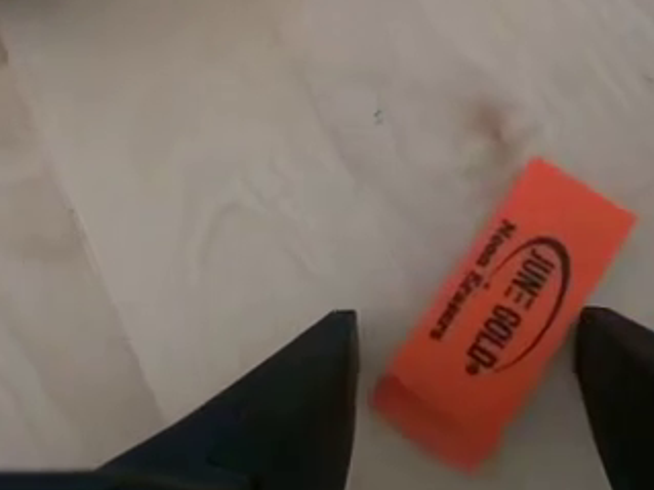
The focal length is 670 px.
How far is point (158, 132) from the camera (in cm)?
11.4
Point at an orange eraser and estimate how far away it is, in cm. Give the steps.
Pixel: (503, 310)
Edges: (416, 446), (583, 183)
Size in pixels = √((583 - 416)² + (446 - 183)²) = 312 px
Actual size ≈ 4.9 cm
Depth = focal length · actual size / size in pixels = 670 · 4.9 / 312 = 10.5 cm
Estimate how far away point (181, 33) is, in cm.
11.8
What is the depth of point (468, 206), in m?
0.111
